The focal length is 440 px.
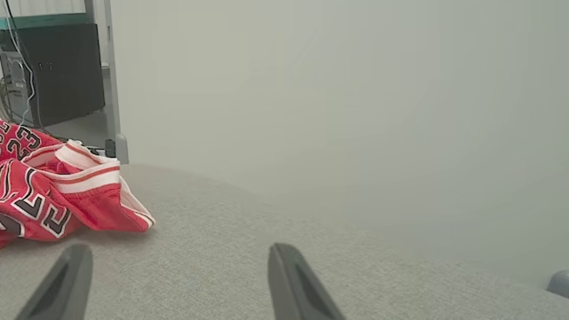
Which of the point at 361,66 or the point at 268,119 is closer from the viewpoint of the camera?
the point at 361,66

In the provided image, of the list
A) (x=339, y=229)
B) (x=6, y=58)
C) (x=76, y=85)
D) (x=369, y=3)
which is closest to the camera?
(x=339, y=229)

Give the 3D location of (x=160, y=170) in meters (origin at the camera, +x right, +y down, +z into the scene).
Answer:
(-0.160, 0.012, 0.560)

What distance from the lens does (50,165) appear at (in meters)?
0.391

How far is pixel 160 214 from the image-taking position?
40.9cm

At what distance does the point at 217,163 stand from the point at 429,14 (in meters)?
0.466

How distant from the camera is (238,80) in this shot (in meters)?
0.864

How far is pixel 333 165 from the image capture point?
2.624 feet

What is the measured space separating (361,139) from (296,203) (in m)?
0.173

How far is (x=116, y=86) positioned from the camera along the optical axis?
3.425 feet

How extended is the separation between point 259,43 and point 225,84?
11.0 centimetres

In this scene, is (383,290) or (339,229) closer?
(383,290)

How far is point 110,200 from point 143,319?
10.6cm

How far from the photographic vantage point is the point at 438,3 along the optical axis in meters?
0.665

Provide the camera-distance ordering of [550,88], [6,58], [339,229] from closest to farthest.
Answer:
[339,229], [550,88], [6,58]

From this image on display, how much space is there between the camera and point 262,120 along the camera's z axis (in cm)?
85.7

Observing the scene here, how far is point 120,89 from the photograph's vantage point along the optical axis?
1048 mm

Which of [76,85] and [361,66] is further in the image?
[76,85]

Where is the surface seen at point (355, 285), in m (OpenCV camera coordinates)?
(0.050, 0.091, 0.327)

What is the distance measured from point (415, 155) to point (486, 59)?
152 millimetres

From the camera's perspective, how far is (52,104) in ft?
6.246

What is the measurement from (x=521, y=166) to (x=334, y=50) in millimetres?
305

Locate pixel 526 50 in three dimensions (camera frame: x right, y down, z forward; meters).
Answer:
(0.281, -0.128, 0.625)
